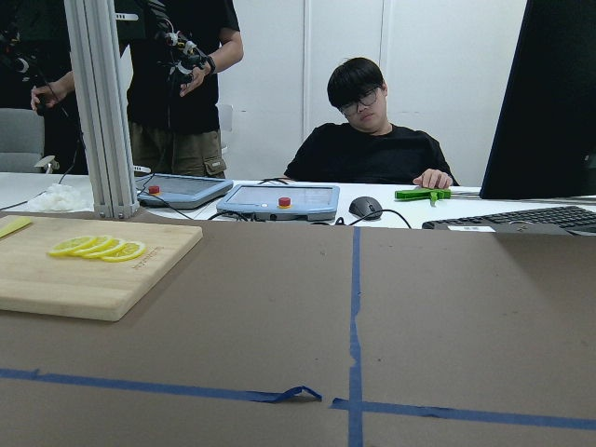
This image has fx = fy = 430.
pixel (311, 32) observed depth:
237.6 cm.
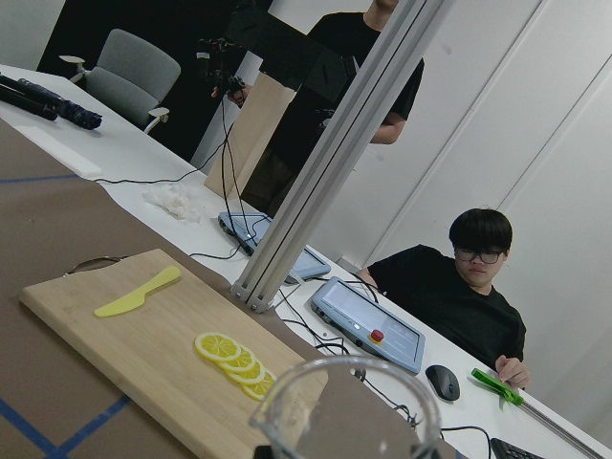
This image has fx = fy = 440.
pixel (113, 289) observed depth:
56.1 cm.
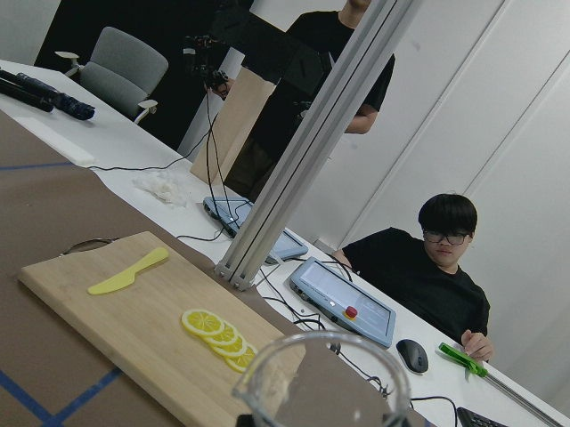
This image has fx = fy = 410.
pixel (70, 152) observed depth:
106.1 cm.
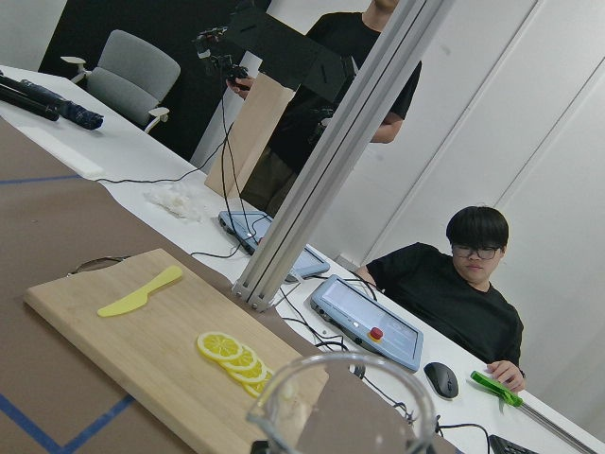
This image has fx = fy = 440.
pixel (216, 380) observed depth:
51.3 cm.
